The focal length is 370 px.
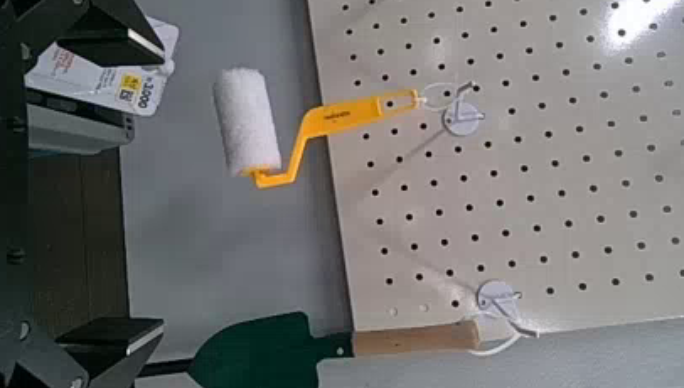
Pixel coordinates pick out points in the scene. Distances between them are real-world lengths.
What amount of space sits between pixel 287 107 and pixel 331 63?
0.07m

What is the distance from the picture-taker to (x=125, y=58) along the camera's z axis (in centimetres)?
11.9

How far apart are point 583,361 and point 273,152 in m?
0.36

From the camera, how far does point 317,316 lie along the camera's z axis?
0.39 metres

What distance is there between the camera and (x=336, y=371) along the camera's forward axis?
379 mm

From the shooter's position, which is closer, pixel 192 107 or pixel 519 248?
pixel 519 248

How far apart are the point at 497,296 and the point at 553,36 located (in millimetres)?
262

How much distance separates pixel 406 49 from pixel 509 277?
0.813 feet

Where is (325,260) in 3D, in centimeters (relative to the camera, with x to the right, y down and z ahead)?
(-1.7, 7.2, 39.4)

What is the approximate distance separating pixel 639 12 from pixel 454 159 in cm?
22.9

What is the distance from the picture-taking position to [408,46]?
1.242 ft

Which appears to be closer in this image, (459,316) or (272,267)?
(459,316)

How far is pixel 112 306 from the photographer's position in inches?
16.07

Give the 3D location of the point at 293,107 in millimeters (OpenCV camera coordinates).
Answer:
(-55, -100, 418)

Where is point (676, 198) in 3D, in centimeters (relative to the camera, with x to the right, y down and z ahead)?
(30.6, 0.4, 33.4)

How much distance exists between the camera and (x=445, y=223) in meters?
0.35

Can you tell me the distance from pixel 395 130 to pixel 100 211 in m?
0.34

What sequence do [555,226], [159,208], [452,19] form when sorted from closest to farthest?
[555,226] < [452,19] < [159,208]

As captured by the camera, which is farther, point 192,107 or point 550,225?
point 192,107

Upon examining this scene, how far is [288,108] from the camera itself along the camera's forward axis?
418 millimetres

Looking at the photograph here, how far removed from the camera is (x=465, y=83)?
1.201 ft

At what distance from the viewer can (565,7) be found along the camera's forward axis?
1.192 ft

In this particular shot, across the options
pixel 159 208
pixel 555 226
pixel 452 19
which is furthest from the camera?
pixel 159 208
